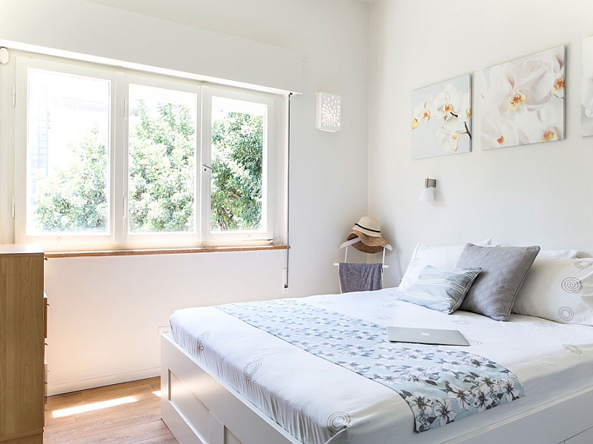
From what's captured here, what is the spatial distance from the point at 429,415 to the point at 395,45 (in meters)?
3.41

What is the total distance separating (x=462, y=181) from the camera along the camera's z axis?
3319 mm

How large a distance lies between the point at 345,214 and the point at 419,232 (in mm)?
734

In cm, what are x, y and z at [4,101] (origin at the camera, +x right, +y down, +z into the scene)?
(-179, -74, 274)

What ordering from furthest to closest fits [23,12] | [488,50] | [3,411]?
[488,50]
[23,12]
[3,411]

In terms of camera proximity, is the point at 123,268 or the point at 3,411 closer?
the point at 3,411

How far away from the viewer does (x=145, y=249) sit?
321cm

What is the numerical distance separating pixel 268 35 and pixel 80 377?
9.56ft

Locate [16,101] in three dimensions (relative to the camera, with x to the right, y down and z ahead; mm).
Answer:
(-1736, -752, 2774)

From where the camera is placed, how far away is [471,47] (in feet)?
10.7

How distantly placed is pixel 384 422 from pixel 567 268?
5.48 feet

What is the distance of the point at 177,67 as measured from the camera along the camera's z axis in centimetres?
313

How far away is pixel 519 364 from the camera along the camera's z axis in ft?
5.35

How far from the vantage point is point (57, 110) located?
2945 mm

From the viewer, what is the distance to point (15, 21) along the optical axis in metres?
2.62

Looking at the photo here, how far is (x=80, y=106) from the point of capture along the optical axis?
302cm

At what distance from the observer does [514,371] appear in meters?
1.59

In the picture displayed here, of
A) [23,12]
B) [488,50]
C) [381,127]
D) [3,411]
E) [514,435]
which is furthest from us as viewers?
[381,127]

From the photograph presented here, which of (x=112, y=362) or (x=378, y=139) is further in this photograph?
(x=378, y=139)

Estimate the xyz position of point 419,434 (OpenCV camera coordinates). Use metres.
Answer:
(0.37, 0.63, 1.31)

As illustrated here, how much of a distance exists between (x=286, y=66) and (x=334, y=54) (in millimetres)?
633

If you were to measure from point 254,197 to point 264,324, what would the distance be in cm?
174

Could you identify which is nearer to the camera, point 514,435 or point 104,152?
point 514,435
